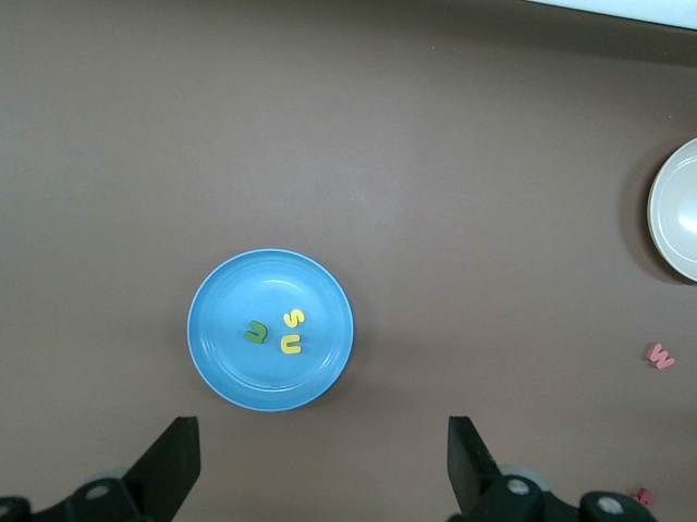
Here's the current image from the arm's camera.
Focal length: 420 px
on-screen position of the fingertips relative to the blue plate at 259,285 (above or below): below
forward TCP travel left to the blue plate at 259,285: 0.363 m
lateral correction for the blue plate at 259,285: left
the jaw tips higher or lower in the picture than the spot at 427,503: higher
